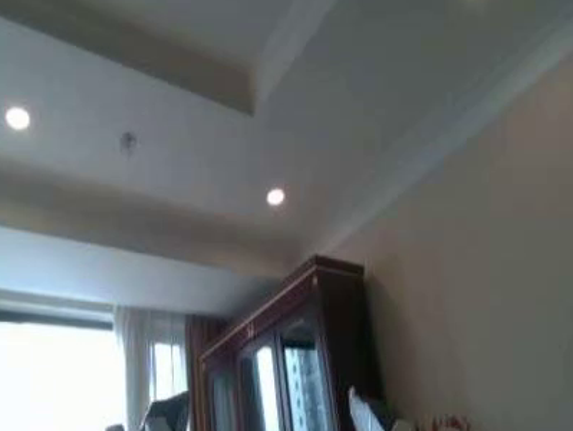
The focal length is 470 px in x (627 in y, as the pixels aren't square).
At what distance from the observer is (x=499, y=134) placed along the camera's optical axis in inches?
99.17

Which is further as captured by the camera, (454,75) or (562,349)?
(454,75)

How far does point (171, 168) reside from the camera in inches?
110.99

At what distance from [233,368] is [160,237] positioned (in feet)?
3.274

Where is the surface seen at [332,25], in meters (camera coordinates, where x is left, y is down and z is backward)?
(-0.204, -0.650, -2.216)

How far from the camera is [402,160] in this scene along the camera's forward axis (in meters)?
2.980

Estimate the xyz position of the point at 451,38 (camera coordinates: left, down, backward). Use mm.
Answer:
(-796, -643, -2406)

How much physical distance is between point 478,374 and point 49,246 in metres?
2.508

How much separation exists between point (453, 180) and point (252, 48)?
1.235 meters

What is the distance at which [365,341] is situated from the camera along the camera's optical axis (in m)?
2.908

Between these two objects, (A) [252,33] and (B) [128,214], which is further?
(B) [128,214]

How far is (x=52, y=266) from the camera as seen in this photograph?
9.817ft

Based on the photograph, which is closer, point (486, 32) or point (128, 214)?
point (486, 32)

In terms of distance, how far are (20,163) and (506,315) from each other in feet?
8.673

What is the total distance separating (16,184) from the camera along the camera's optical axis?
2.626m

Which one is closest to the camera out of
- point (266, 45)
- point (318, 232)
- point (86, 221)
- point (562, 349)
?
point (562, 349)

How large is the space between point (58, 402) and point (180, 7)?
273.6cm

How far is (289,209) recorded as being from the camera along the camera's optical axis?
340.4cm

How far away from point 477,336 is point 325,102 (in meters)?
1.204

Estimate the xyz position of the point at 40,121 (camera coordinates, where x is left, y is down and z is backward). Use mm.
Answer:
(1266, -367, -2321)

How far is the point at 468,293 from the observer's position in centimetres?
251.7

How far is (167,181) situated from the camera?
114.22 inches

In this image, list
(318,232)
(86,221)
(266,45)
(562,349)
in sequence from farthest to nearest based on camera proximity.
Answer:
(318,232), (86,221), (266,45), (562,349)
